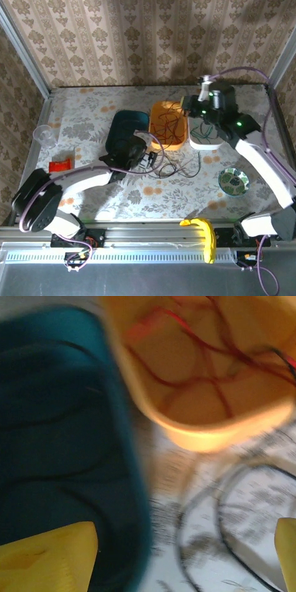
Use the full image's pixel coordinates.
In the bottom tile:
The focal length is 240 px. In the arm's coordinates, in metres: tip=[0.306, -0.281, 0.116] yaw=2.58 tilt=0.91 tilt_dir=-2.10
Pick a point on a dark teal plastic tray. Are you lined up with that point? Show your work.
Dark teal plastic tray: at (43, 419)
Spot straight below the gripper: (190, 546)
Offset right in the image ≈ -0.141 m
Offset up in the image ≈ 0.116 m
Image right, in the arm's axes = (cos(yaw), sin(yaw)) = (cos(2.58), sin(2.58)) = (-0.846, 0.533)
Image up, in the arm's axes = (-sin(yaw), cos(yaw)) = (-0.533, -0.846)
Move = offset right * image right + offset up * image up = -0.141 * (-0.846, 0.533) + 0.116 * (-0.533, -0.846) = (0.057, -0.173) m
Goal = tip + move = (0.306, -0.281) + (0.057, -0.173) = (0.363, -0.454) m
Length of the move = sqrt(0.057^2 + (-0.173)^2) = 0.182 m
Lined up (within 0.02 m)? 0.182 >= 0.02, so no
